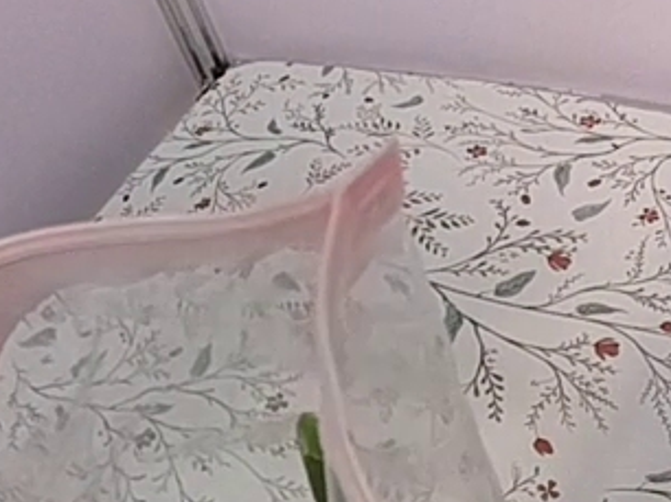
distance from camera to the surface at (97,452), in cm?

Around 45.8cm

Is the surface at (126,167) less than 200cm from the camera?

Yes

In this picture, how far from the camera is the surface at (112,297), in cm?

Around 55.6cm

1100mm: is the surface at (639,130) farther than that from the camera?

No

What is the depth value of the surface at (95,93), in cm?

Around 68.4cm

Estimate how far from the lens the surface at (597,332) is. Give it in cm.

Around 42.6cm

